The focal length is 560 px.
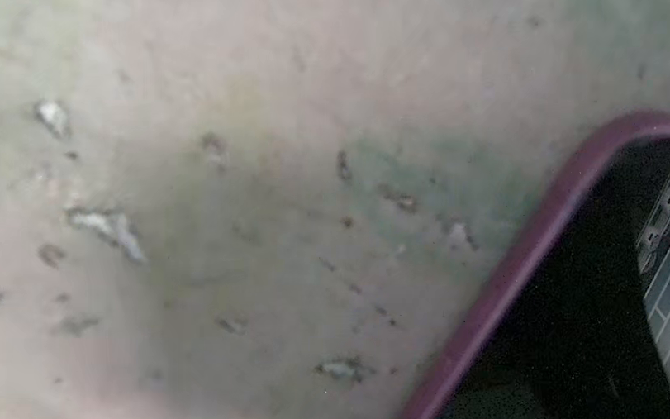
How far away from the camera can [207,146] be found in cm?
7.4

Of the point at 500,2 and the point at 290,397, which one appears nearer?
the point at 500,2

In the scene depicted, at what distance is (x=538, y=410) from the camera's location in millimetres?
87

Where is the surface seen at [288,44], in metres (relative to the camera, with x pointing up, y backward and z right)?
(0.018, -0.069, -0.005)

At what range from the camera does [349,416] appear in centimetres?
9.0

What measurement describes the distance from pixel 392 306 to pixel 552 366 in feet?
0.090

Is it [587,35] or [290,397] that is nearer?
[587,35]

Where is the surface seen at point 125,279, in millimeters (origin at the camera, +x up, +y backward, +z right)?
(-9, -81, -28)

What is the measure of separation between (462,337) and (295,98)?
0.042m

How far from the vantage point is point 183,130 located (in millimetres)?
73

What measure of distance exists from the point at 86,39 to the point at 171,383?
46 millimetres

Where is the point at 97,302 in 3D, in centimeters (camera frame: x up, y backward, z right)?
(-1.2, -8.2, -3.2)

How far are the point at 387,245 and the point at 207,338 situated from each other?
0.095 ft

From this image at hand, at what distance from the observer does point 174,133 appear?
73 mm

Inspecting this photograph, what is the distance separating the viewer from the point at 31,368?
0.086 m

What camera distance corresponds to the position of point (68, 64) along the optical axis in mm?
71

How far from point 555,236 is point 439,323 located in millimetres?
21

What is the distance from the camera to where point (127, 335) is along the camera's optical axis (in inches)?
3.30

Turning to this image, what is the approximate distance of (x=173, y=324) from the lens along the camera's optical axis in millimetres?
83
